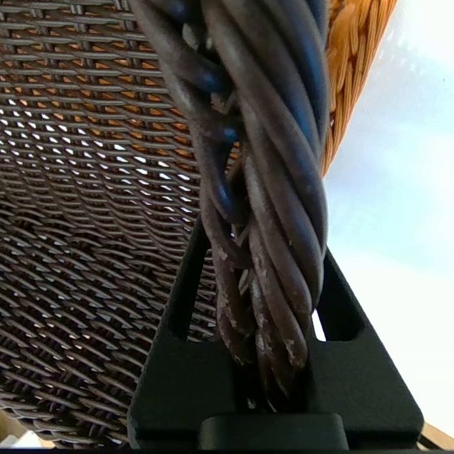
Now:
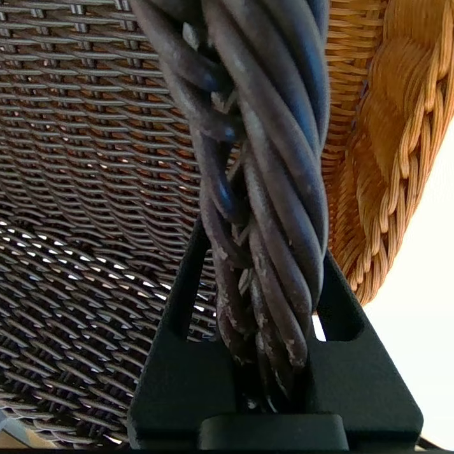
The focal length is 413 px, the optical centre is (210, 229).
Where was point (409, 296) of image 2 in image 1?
[358, 238]
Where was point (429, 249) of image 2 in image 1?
[380, 190]
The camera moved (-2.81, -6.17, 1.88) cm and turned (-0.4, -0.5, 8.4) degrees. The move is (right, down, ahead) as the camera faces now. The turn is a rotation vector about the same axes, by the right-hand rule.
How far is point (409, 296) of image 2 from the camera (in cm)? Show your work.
In image 1: (358, 238)
Lens distortion: small
Corrected for the turn = (358, 238) rotated by (0.4, 0.5, -8.4) degrees = (362, 213)
Parallax in y = 213 - 296 = -83 px
Pixels from centre = 213 - 229 = -16 px
Depth = (focal length * move down - pixels from centre * move ahead) / parallax = (413 * (-6.17) - (-16) * 1.88) / (-83) = (-2548.21 - (-30.08)) / (-83) = -2518.13 / (-83) = 30.3 cm
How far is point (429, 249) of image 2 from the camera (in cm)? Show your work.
In image 1: (380, 190)
Lens distortion: small
Corrected for the turn = (380, 190) rotated by (0.4, 0.5, -8.4) degrees = (377, 162)
Parallax in y = 162 - 249 = -87 px
Pixels from centre = 162 - 229 = -67 px
Depth = (focal length * move down - pixels from centre * move ahead) / parallax = (413 * (-6.17) - (-67) * 1.88) / (-87) = (-2548.21 - (-125.96)) / (-87) = -2422.25 / (-87) = 27.8 cm
